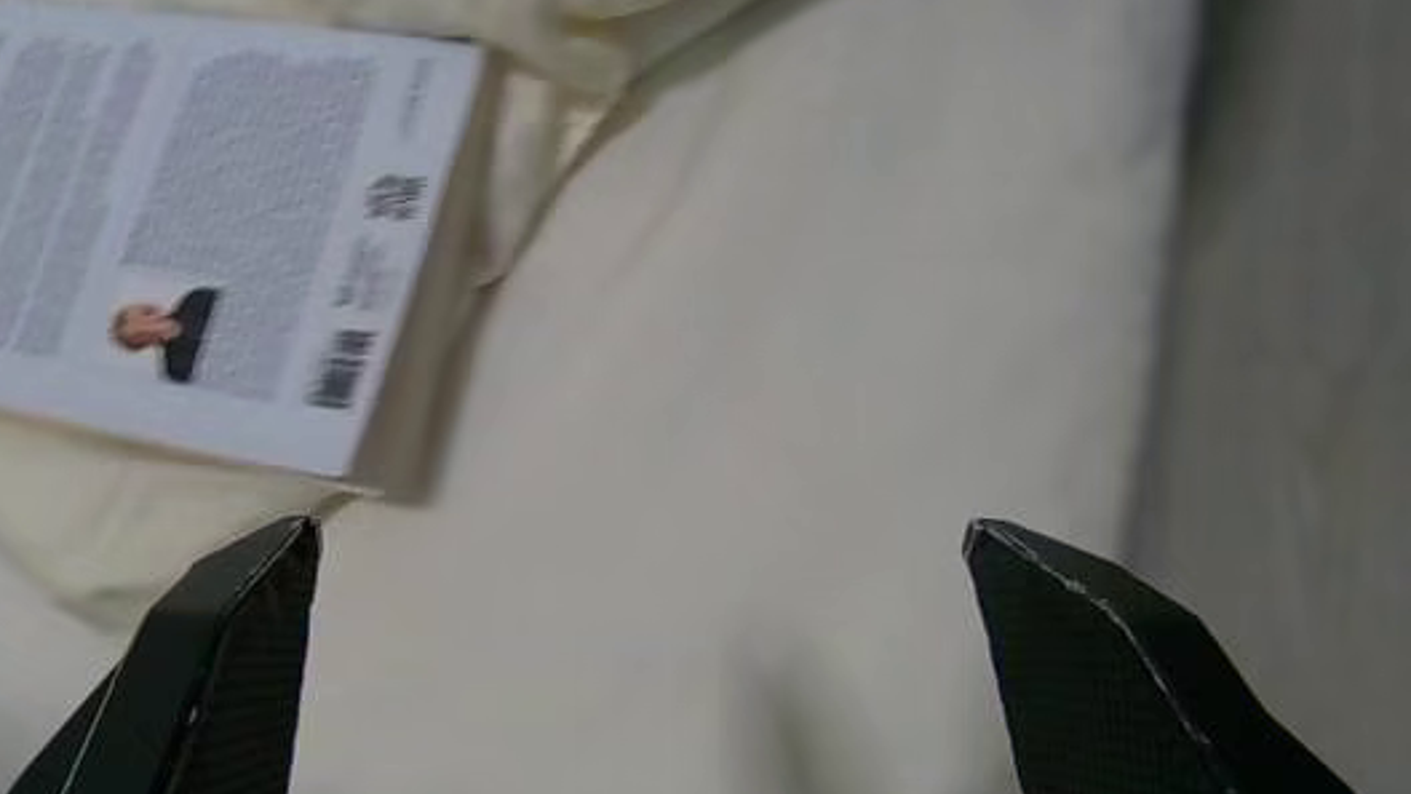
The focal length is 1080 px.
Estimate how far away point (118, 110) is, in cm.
34.7
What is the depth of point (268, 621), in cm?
9.2
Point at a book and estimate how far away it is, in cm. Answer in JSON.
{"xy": [153, 233], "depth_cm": 33.1}
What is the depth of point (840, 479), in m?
0.288
